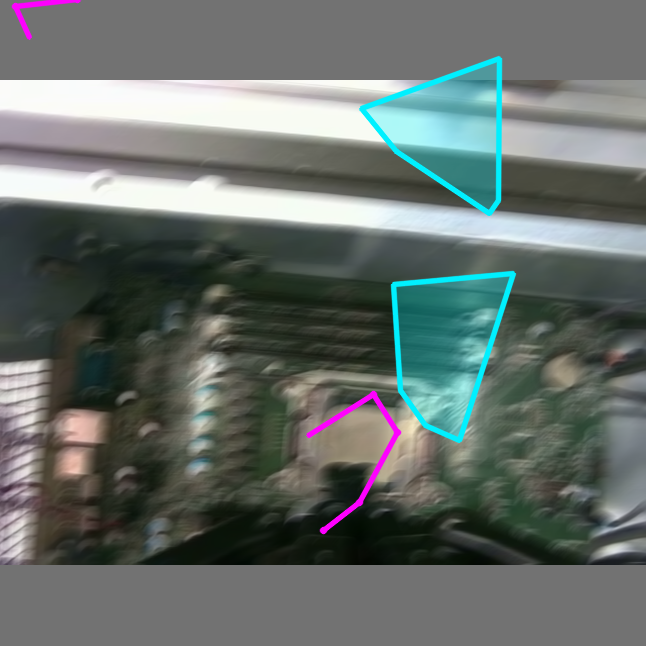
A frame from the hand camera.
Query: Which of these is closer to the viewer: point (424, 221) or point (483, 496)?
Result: Point (424, 221).
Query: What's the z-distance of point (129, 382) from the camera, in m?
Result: About 0.232 m.
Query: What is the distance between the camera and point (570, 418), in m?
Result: About 0.235 m.
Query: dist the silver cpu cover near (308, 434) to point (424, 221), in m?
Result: About 0.166 m.
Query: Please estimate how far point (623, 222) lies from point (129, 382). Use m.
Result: About 0.236 m.
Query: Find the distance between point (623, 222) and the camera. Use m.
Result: About 0.086 m.
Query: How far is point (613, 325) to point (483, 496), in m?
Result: About 0.135 m.
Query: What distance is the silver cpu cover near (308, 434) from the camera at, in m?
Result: About 0.226 m.
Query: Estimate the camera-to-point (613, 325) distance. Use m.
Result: About 0.251 m.
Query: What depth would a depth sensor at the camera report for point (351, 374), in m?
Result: About 0.233 m.
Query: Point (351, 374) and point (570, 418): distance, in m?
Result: About 0.134 m.
